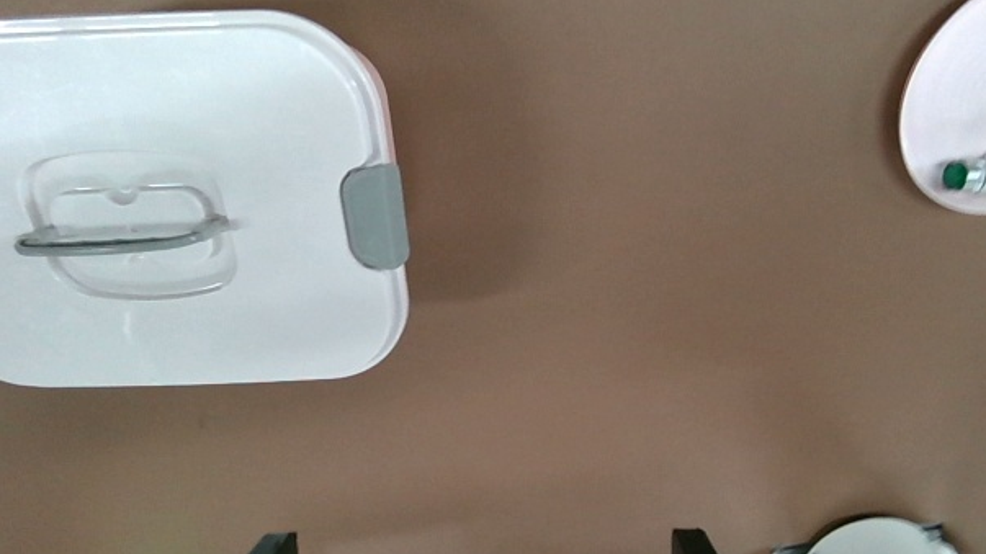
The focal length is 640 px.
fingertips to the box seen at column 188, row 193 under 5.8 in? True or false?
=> False
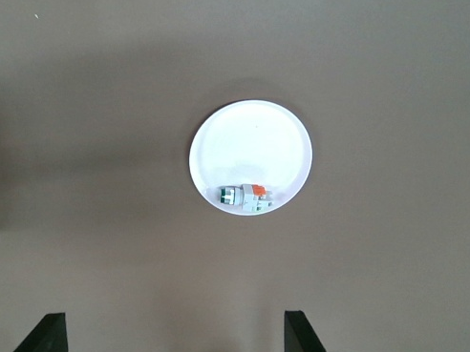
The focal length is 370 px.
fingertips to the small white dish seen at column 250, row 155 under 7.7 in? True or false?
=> False
